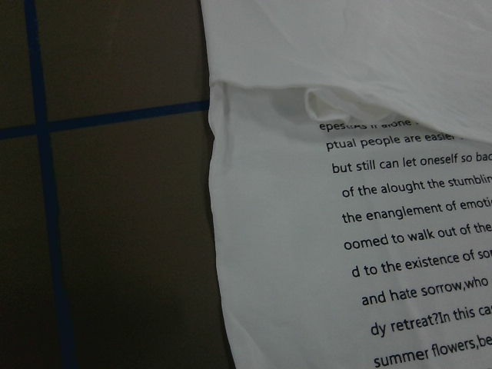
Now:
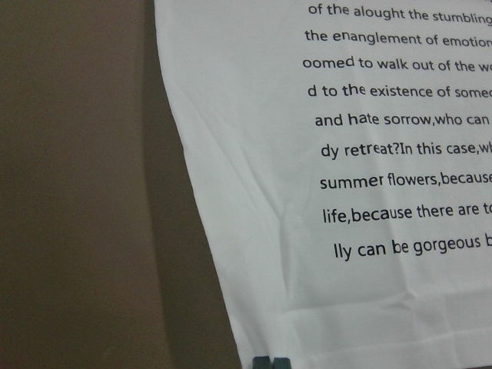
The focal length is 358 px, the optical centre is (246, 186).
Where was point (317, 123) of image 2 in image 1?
[363, 305]
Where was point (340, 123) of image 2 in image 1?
[382, 302]
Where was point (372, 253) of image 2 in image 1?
out of view
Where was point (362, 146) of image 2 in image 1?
[404, 323]
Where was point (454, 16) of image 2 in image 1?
[467, 180]
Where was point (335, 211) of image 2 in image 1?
out of view
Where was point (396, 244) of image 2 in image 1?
out of view
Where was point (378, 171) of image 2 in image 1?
[421, 347]
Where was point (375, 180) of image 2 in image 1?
[419, 355]
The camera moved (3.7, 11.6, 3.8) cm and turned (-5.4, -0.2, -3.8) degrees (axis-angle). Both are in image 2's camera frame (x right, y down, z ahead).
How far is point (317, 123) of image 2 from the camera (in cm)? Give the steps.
In image 1: (363, 305)
Lens distortion: small
With the camera's turn undone = (363, 305) rotated by (5.4, 0.2, 3.8) degrees = (354, 276)
Disparity in y = 276 - 123 = 153 px
Pixels from centre = 276 - 186 = 90 px
Depth = (focal length * move down - pixels from centre * move ahead) / disparity = (358 * 11.6 - 90 * 3.8) / 153 = (4152.8 - 342) / 153 = 3810.8 / 153 = 24.9 cm
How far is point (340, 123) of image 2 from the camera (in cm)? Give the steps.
In image 1: (382, 302)
Lens distortion: small
With the camera's turn undone = (382, 302) rotated by (5.4, 0.2, 3.8) degrees = (373, 274)
Disparity in y = 274 - 123 = 151 px
Pixels from centre = 274 - 186 = 88 px
Depth = (focal length * move down - pixels from centre * move ahead) / disparity = (358 * 11.6 - 88 * 3.8) / 151 = (4152.8 - 334.4) / 151 = 3818.4 / 151 = 25.3 cm
